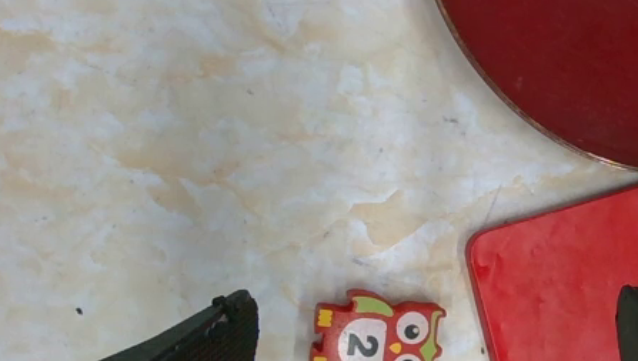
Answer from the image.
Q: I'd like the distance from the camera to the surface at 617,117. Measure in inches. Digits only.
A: 13.6
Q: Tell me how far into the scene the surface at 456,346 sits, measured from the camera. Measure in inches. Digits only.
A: 13.5
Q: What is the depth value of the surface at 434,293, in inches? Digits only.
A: 13.5
